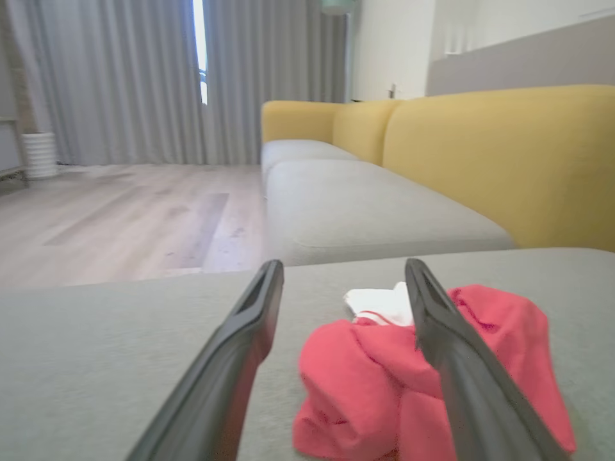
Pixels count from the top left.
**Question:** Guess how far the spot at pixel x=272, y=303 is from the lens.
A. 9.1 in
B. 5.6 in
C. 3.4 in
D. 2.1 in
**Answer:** C

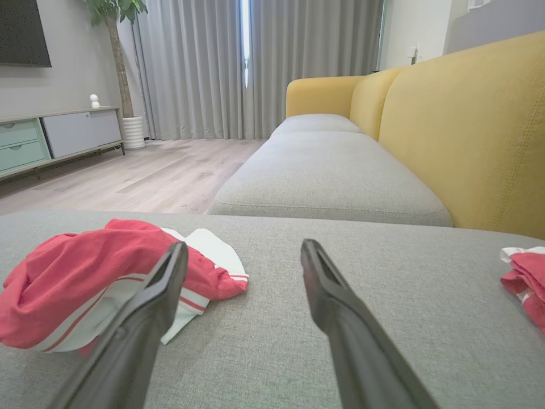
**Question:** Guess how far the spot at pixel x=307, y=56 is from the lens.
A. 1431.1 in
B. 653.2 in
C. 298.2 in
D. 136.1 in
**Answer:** D

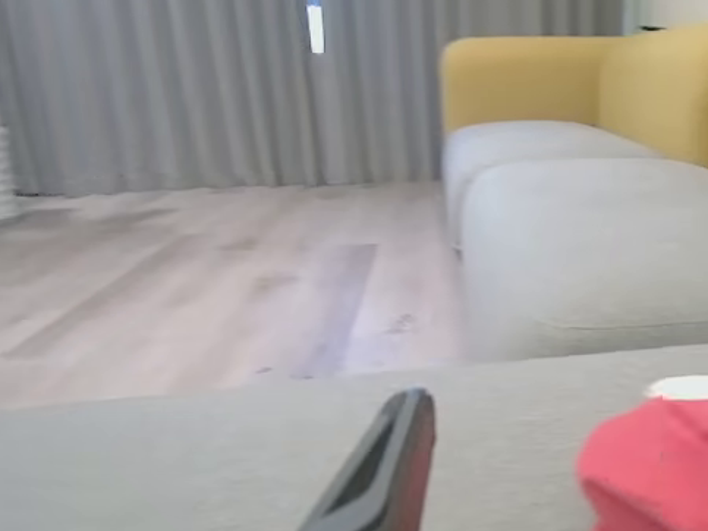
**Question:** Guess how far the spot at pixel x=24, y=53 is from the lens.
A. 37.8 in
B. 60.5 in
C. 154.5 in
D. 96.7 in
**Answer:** C

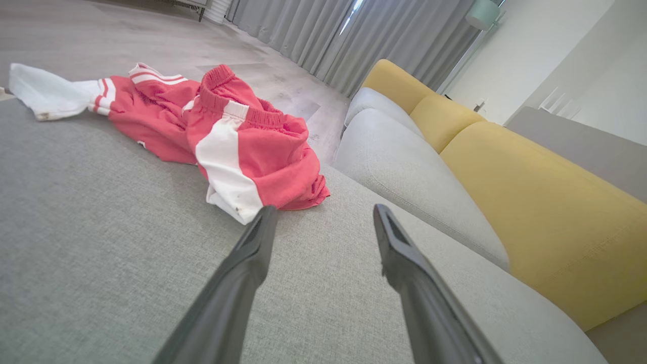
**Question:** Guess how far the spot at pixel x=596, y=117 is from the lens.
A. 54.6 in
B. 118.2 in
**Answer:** A

